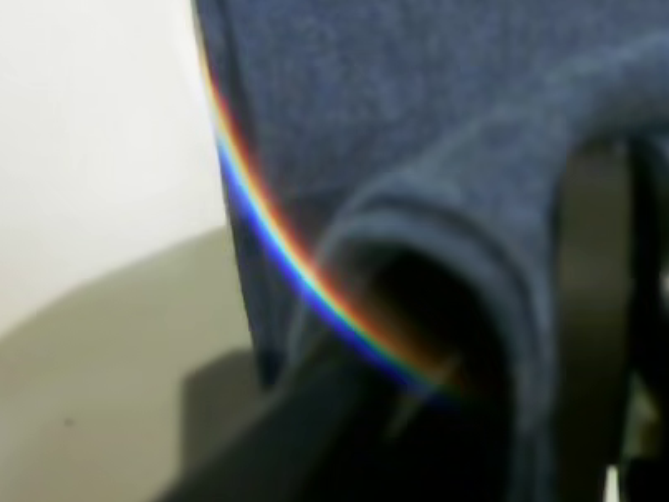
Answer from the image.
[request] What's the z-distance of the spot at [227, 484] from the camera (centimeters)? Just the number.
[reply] 7.5
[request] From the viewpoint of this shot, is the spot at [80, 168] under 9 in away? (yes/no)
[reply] yes
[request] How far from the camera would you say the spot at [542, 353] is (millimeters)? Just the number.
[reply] 93
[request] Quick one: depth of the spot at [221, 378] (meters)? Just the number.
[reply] 0.180
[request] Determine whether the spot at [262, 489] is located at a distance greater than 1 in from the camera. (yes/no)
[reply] yes
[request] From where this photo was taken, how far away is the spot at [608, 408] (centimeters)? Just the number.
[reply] 9.3
